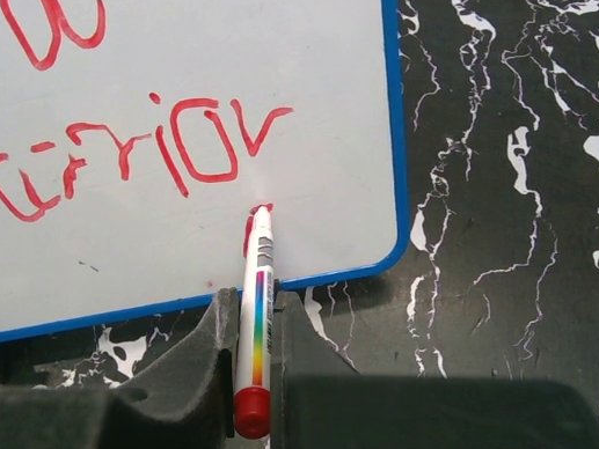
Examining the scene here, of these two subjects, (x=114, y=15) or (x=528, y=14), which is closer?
(x=114, y=15)

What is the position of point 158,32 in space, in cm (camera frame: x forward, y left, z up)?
(19.9, 5.6, 7.5)

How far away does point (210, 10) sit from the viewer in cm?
19.7

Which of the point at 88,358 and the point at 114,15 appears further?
the point at 88,358

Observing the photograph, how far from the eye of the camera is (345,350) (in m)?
0.26

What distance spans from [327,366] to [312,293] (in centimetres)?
18.7

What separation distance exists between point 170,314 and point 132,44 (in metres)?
0.14

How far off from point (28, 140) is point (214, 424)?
0.615 ft

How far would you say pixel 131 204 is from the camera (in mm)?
225

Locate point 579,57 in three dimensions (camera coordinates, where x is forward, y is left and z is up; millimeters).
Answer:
(352, -192, 115)

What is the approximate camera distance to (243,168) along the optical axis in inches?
8.82

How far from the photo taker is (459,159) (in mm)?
313

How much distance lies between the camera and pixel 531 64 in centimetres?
35.1

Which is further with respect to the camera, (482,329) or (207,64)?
(482,329)

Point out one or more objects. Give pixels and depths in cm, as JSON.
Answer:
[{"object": "red marker", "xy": [258, 267], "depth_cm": 16.9}]

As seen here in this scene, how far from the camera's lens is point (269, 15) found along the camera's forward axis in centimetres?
20.0

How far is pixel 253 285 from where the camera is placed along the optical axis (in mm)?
155

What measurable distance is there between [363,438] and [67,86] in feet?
0.69
